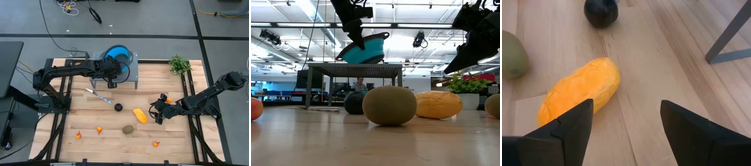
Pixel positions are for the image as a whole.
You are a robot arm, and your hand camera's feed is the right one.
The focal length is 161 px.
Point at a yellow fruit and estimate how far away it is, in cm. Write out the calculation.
Pixel: (582, 89)
Edge pixels: (537, 120), (619, 70)
Size in the image = sqrt((619 - 537)**2 + (120 - 70)**2) = 96 px
Real size ~ 10.6 cm
Depth = focal length * real size / size in the image = 161 * 10.6 / 96 = 17.8 cm
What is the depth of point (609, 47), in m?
0.264
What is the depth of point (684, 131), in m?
0.077
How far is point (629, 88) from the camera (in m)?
0.227
